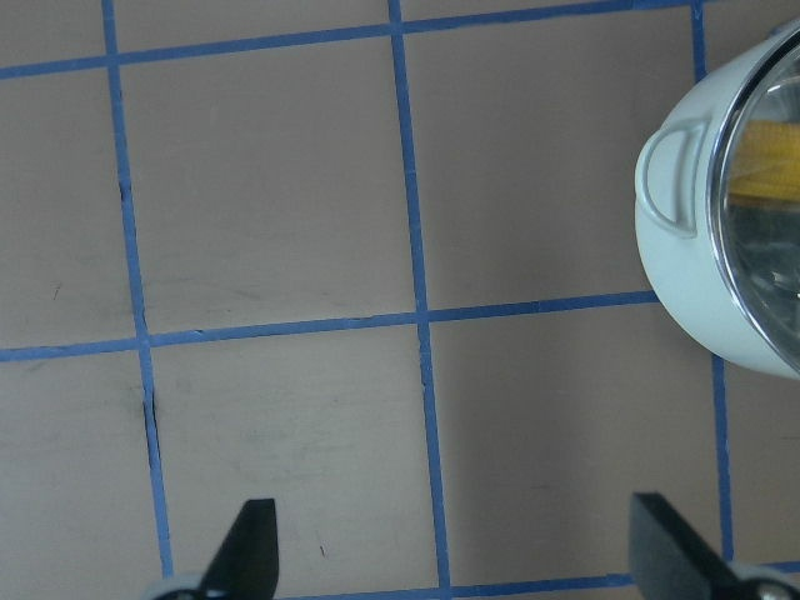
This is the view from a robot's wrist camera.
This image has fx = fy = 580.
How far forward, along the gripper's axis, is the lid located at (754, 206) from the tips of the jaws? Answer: 257 mm from the fingertips.
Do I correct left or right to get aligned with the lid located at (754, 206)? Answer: The answer is right.
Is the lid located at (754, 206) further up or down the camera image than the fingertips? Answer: The lid located at (754, 206) is further up in the camera image.
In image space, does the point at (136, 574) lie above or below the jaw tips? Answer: The point at (136, 574) appears below the jaw tips in the image.
